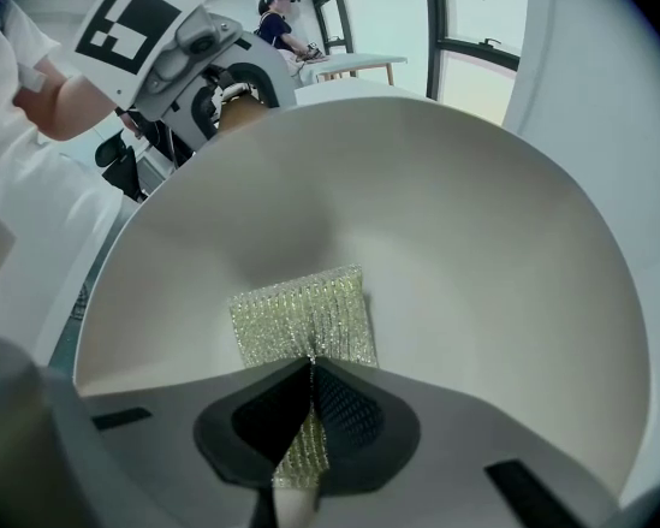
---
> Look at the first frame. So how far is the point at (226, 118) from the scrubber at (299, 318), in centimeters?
It comes to 19.2 cm.
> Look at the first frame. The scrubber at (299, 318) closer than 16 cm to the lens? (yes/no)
yes
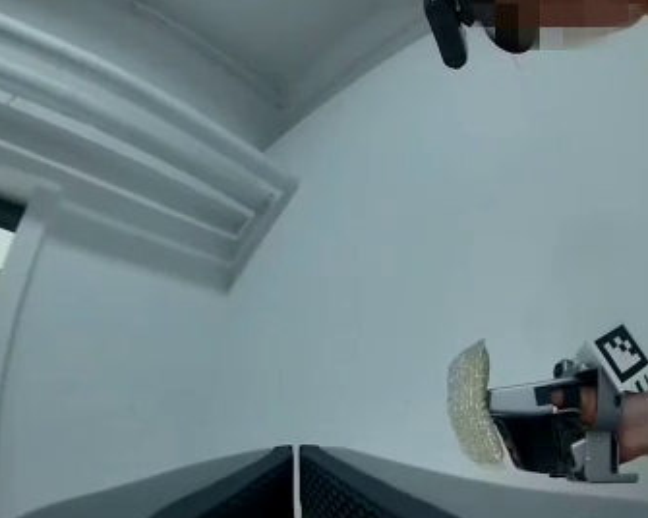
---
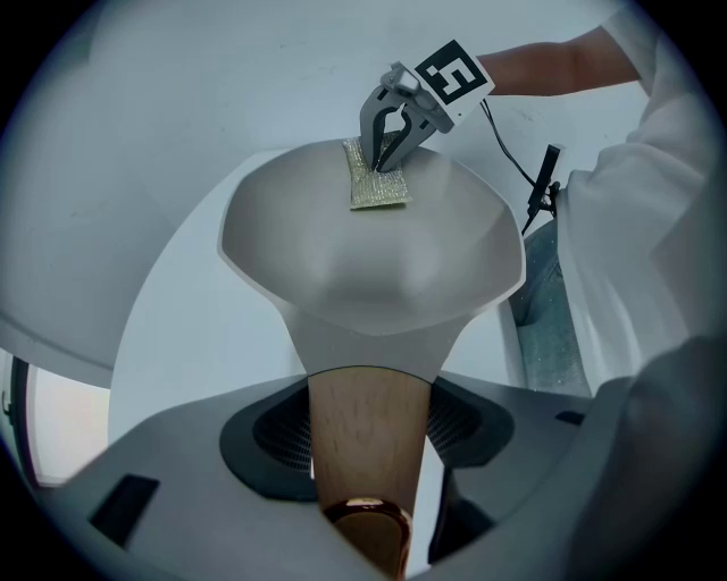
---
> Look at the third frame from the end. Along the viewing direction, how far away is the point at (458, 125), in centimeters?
Roughly 9.4 cm from the viewpoint.
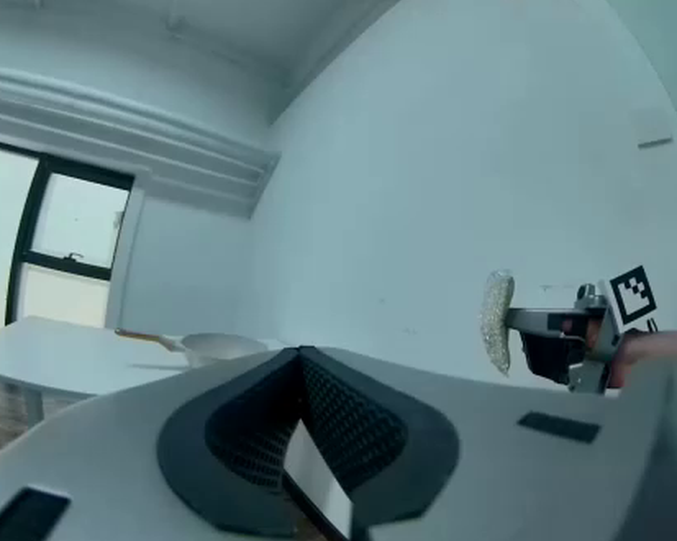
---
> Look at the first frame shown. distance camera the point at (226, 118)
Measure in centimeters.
12.9 cm, roughly.
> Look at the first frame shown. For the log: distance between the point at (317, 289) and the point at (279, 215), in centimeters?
approx 7.6 cm
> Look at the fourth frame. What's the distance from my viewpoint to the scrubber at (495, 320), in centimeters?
28.6 cm or so.
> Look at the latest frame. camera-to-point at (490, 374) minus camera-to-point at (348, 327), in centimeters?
Something like -41.3 cm.
